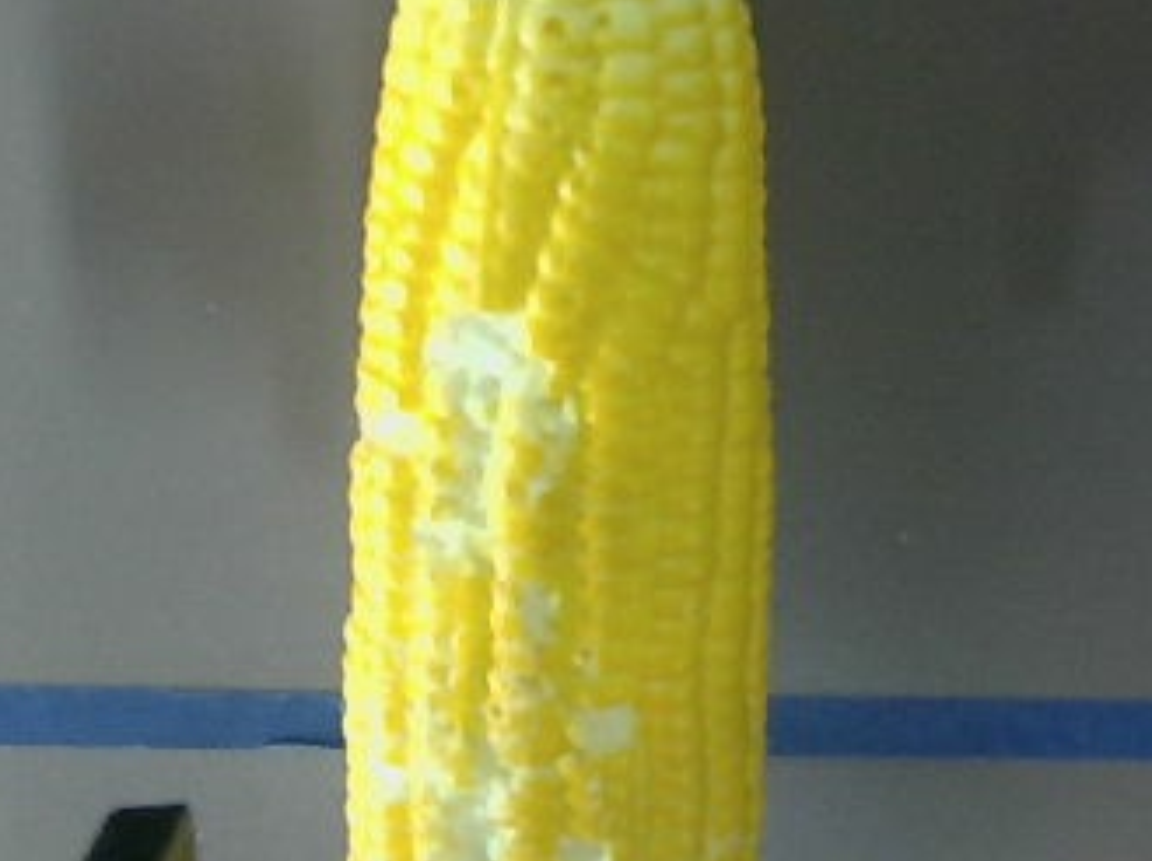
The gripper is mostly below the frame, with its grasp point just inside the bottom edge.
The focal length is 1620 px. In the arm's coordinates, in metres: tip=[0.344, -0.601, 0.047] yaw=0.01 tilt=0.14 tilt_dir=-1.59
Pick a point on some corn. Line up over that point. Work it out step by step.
Corn: pixel (561, 488)
Where the gripper would land: (666, 724)
Gap right in the picture ≈ -0.011 m
Gap up in the picture ≈ 0.029 m
Picture right, in the arm's axes = (cos(yaw), sin(yaw)) = (cos(0.01), sin(0.01)) = (1.000, 0.010)
Picture up, in the arm's axes = (-sin(yaw), cos(yaw)) = (-0.010, 1.000)
Move = gap right × picture right + gap up × picture up = -0.011 × (1.000, 0.010) + 0.029 × (-0.010, 1.000) = (-0.011, 0.029) m
Target = tip + move = (0.344, -0.601) + (-0.011, 0.029) = (0.333, -0.572) m
Length of the move = √((-0.011)² + 0.029²) = 0.031 m
Lined up to begin with (within 0.02 m)? 0.031 ≥ 0.02, so no
